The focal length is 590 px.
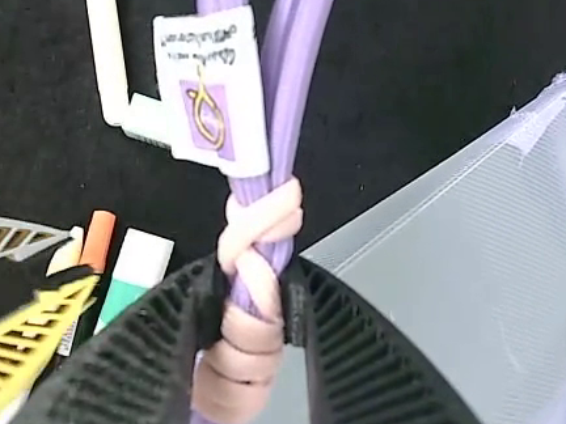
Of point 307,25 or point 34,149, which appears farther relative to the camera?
point 34,149

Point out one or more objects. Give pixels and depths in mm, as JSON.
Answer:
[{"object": "translucent purple pouch", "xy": [489, 279], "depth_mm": 255}, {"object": "white tag", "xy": [212, 88], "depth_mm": 103}]

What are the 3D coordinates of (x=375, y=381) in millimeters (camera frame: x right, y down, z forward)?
(15, 27, 95)

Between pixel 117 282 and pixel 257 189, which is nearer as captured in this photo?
pixel 257 189

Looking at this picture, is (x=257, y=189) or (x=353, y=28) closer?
(x=257, y=189)

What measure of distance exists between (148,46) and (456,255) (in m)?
0.16

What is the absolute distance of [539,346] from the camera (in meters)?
0.25

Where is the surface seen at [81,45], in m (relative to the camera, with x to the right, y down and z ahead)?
(-0.089, -0.074, 0.260)

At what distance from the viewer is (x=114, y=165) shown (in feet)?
0.85

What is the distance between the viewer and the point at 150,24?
0.26 metres

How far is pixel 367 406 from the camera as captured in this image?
90mm

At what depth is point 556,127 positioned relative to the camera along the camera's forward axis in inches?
10.95

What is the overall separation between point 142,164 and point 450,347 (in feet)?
0.50

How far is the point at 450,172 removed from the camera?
0.883 feet

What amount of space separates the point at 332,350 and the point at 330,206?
16.6 centimetres

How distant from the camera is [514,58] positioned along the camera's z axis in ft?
0.92

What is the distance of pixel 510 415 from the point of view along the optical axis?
249mm

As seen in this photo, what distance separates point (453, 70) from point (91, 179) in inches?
6.79
